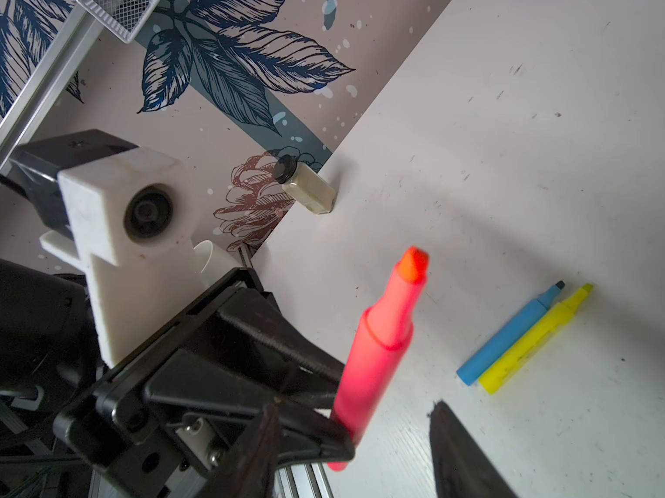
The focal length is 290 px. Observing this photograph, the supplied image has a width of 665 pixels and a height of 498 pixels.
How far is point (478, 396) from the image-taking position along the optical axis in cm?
25.4

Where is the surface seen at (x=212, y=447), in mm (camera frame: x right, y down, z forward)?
(-53, 83, 136)

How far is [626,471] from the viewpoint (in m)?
0.180

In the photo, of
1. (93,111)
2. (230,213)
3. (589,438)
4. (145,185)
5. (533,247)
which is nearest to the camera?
(145,185)

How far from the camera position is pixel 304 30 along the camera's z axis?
0.515 m

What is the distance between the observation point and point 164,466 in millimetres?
137

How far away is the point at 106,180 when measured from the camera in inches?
3.74

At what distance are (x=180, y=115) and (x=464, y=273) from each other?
0.502 m

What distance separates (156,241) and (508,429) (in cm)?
27.9

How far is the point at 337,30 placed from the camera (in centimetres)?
53.4

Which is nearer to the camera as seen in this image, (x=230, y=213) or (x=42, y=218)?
(x=42, y=218)

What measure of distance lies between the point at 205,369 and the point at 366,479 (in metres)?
0.258

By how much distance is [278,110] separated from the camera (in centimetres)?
56.5

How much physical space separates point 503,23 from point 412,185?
262 millimetres

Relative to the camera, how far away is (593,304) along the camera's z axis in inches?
8.79

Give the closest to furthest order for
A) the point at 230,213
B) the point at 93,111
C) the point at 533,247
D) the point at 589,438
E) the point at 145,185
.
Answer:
the point at 145,185 < the point at 589,438 < the point at 533,247 < the point at 93,111 < the point at 230,213

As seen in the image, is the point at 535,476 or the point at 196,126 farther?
the point at 196,126

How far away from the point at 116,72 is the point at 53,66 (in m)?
0.068

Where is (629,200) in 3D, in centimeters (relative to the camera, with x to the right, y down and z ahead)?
(25.6, -3.9, 23.3)

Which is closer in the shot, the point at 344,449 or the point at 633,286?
the point at 344,449

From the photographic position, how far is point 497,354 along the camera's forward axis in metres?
0.247

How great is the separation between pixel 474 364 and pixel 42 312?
11.70 inches

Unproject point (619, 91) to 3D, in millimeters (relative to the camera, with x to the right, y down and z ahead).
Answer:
(286, -147, 270)
